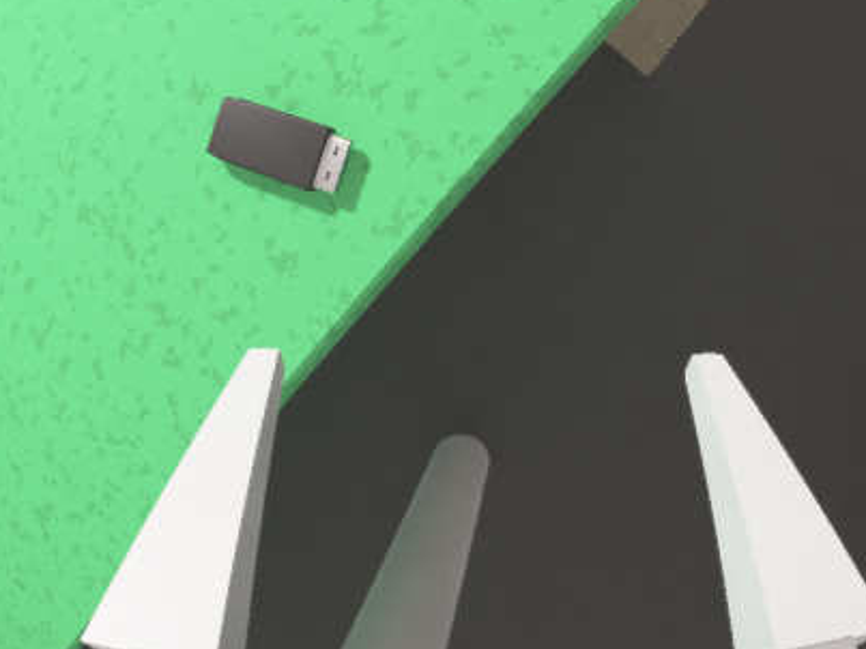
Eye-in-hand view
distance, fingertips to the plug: 117 mm
